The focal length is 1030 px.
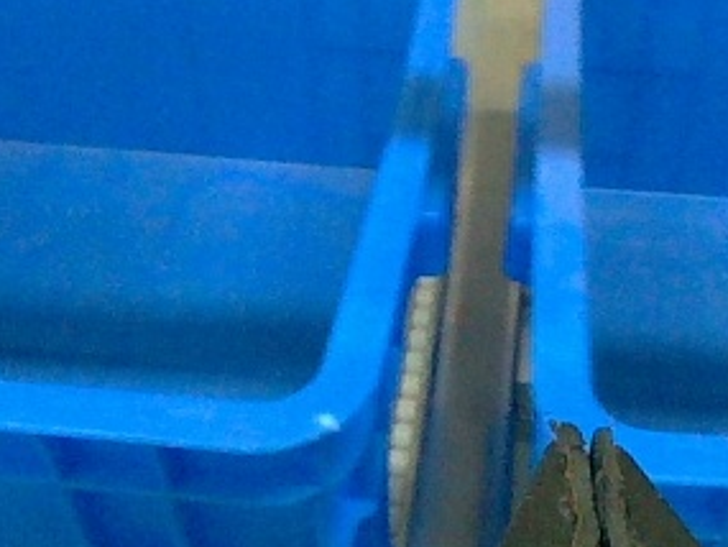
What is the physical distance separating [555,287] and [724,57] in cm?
27.2

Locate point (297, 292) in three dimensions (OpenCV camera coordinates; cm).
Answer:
(-3.3, 0.9, 51.9)

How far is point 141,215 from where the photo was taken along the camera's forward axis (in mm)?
564

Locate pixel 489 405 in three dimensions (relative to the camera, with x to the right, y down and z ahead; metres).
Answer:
(0.054, 0.057, 0.446)

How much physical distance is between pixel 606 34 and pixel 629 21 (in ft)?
0.04

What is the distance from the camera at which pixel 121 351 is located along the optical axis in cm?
50.2

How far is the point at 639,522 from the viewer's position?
8.4 centimetres

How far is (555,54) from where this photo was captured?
15.25 inches

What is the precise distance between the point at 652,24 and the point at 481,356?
186 mm

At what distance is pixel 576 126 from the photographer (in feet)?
1.16

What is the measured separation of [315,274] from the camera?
52.6cm

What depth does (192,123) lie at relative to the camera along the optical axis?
0.58 meters

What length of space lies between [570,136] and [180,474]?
17.1cm

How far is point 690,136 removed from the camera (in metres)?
0.53

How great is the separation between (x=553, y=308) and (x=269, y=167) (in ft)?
1.07

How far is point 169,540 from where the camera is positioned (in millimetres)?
294

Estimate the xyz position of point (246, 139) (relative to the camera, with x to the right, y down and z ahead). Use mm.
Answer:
(-64, -74, 578)
